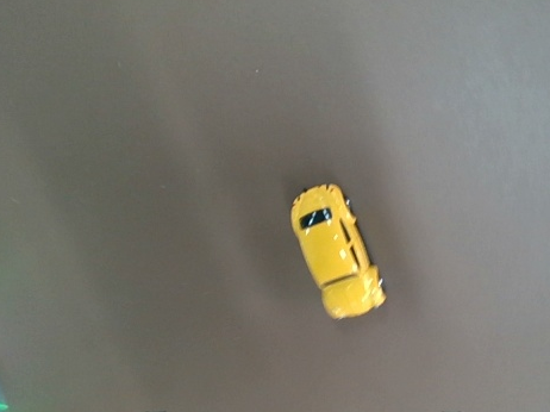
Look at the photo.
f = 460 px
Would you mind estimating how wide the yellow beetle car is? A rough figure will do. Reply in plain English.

My estimate is 46 millimeters.

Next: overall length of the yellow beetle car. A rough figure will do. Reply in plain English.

My estimate is 105 millimeters.

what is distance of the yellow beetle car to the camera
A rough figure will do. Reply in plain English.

Looks like 339 millimeters.

